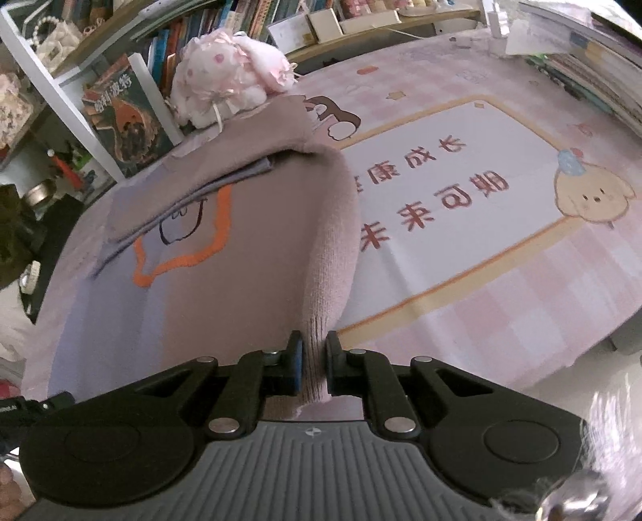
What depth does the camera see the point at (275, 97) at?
approx. 46.1 centimeters
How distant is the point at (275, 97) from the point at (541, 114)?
approx. 41.5 centimeters
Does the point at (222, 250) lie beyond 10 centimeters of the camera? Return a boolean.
true
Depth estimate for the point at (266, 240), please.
approx. 22.3 centimeters
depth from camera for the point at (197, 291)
approx. 22.4 centimeters
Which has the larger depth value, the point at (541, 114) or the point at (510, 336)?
the point at (541, 114)
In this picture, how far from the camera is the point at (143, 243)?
approx. 33.1 centimeters
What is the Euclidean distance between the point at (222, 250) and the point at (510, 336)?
approx. 21.6 centimeters
